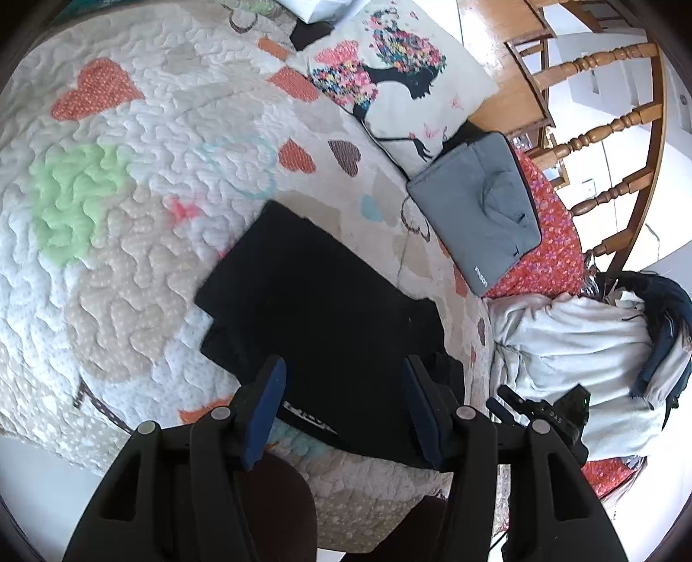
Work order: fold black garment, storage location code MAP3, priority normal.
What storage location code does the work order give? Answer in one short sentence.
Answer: The storage location code is MAP3.
The grey laptop bag at pixel (476, 221) from the bed at pixel (143, 242), distance in cm?
Answer: 64
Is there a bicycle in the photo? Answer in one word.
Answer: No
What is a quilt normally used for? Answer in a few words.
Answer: Covering a bed for warmth
i need the depth for the surface at (474, 342)
Report lengths in cm.
Answer: 59
Compare the depth of the surface at (136, 195) and the grey laptop bag at pixel (476, 221); which is closer to the camera?
Answer: surface at (136, 195)
How far away does the red flowered cloth at pixel (554, 242) sit from the point where this was shot in cm?
Answer: 61
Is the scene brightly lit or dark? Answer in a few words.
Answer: Brightly lit
